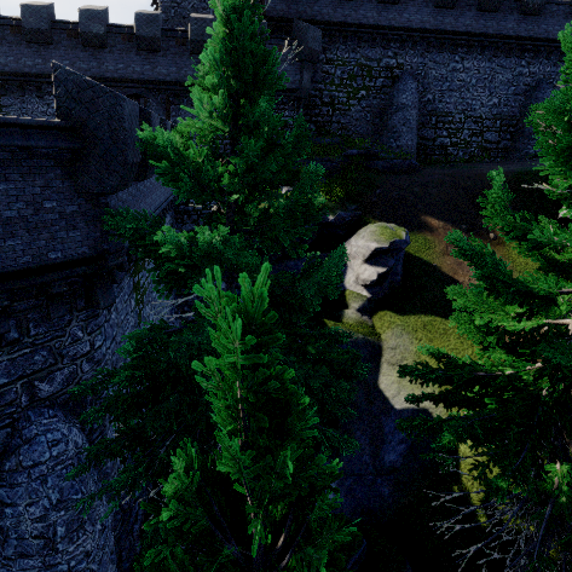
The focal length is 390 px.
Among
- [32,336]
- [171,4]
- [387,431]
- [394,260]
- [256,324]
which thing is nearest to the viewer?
[256,324]

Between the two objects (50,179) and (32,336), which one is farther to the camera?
(32,336)

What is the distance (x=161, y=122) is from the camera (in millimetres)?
12090

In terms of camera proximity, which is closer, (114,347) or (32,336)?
(32,336)

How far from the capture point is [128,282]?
38.9ft

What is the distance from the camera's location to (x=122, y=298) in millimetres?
11142

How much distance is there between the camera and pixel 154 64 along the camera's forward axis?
21012 mm

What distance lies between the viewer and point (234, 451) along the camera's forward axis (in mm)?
3163

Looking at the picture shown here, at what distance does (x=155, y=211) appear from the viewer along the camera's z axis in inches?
546

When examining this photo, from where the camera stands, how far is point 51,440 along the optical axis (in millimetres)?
7812

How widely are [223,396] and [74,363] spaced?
685cm

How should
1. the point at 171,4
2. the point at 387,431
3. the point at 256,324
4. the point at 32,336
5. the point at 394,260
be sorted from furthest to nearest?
the point at 171,4 > the point at 394,260 > the point at 387,431 > the point at 32,336 > the point at 256,324

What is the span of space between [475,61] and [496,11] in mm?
3001

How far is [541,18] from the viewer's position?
2666 centimetres

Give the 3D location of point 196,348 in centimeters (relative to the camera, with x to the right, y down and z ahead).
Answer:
(-140, 95, 595)

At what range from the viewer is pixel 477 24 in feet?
85.4

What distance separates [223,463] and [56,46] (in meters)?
25.5

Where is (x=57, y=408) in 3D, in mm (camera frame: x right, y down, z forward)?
(-4999, 2647, 8252)

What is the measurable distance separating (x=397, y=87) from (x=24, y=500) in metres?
29.1

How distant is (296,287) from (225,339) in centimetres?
457

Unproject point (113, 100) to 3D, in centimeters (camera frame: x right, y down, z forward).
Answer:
(-314, -336, 653)

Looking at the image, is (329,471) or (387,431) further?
(387,431)

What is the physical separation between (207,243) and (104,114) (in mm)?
3390
